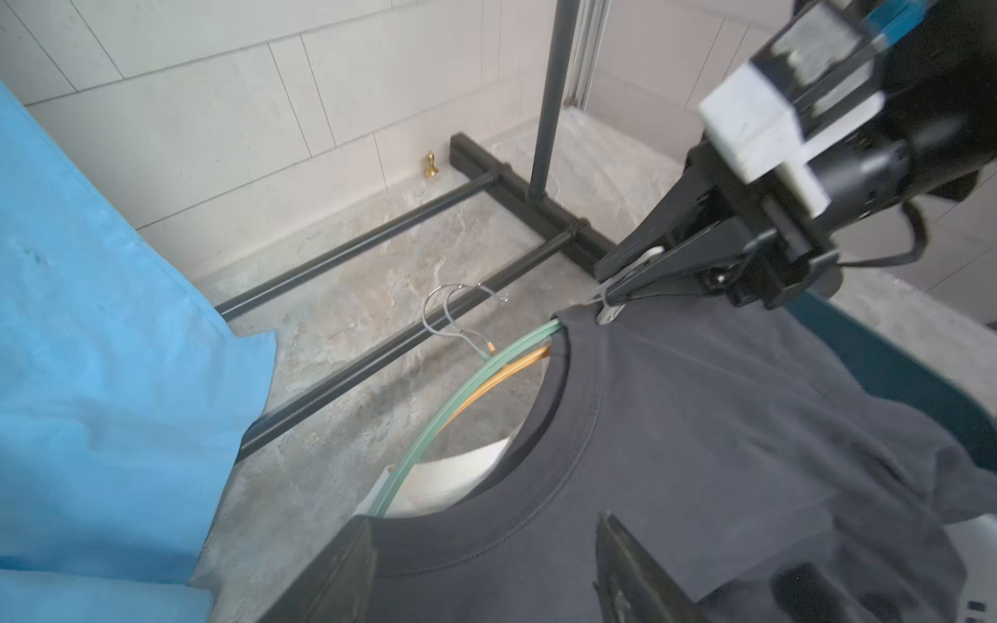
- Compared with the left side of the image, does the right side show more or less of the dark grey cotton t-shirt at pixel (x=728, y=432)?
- more
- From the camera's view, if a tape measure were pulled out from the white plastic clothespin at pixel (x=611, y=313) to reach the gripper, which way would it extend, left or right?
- left
